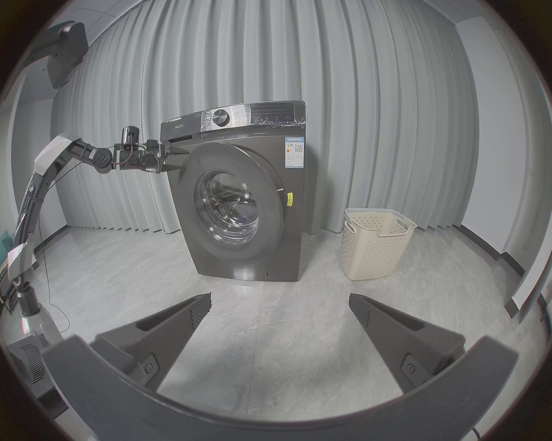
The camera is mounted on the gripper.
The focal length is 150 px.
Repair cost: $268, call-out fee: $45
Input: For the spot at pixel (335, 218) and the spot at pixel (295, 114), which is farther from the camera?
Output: spot at pixel (335, 218)
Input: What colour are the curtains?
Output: The curtains are light grey.
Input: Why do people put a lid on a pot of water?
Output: A lid traps heat, so the water boils faster.
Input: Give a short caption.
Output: Robot arm beside a front-loading washing machine
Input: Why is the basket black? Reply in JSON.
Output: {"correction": "The basket is not black; it is cream-coloured."}
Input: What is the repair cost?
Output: $268
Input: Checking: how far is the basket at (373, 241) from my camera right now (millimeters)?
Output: 636
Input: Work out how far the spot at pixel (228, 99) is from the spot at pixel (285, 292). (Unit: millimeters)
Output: 1237
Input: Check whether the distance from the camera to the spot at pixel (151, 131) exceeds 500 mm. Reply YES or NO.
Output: YES
